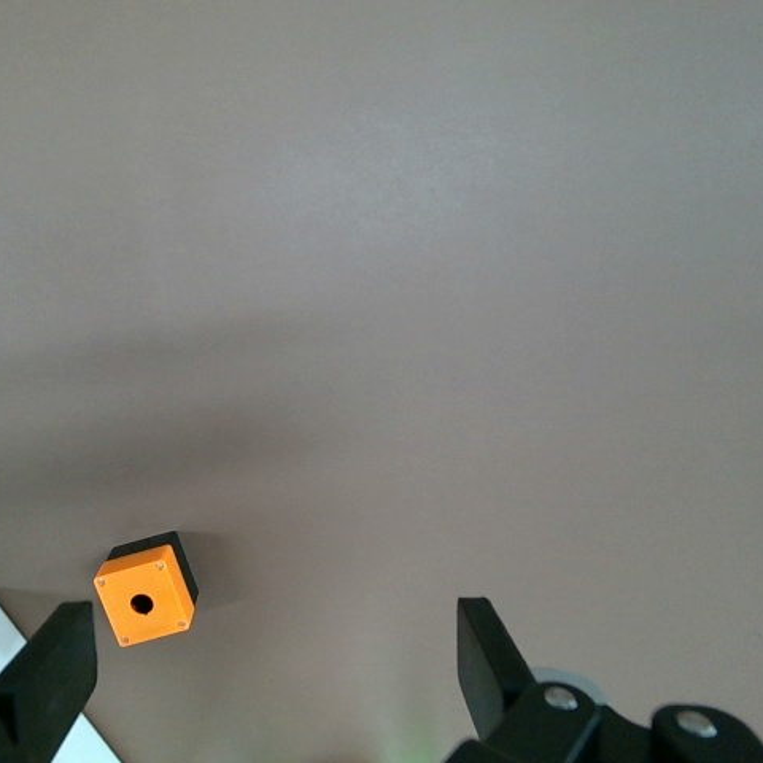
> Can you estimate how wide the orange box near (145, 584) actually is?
Somewhere near 88 mm.
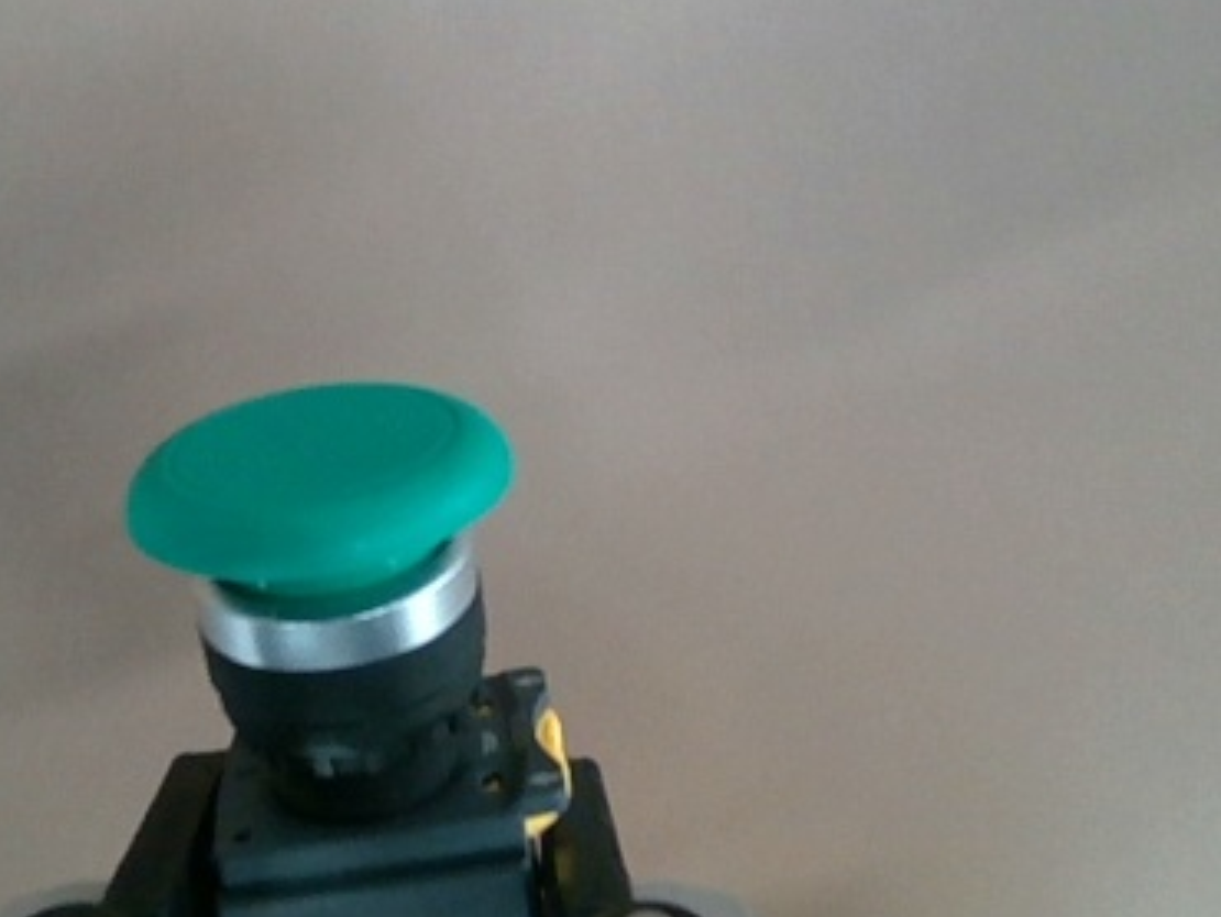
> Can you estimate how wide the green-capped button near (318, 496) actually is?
Somewhere near 36 mm.
